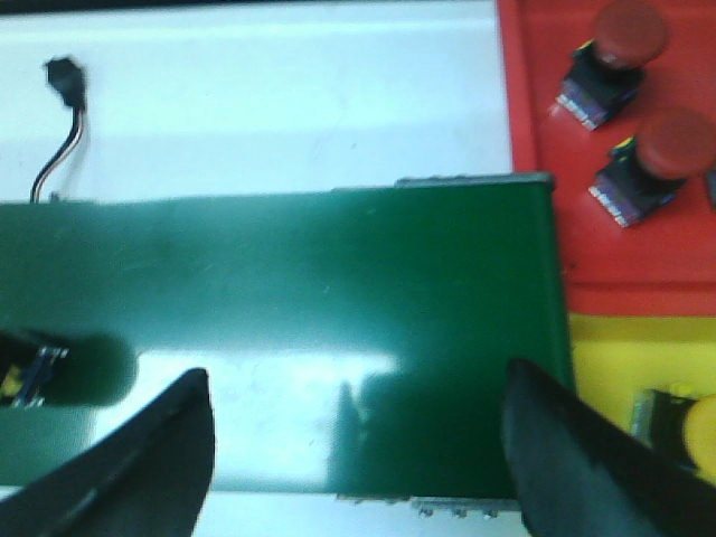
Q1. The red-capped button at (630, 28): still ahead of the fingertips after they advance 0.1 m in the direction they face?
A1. yes

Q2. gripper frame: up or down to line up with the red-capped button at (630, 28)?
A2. up

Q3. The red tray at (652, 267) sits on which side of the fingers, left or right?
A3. right

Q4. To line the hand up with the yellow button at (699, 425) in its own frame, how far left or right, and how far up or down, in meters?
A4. 0.141 m right, 0.078 m down

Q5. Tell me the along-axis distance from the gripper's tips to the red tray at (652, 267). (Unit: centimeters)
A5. 20.3 cm

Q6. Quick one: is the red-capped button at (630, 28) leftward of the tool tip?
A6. no

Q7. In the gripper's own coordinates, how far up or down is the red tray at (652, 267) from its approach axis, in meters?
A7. 0.049 m down

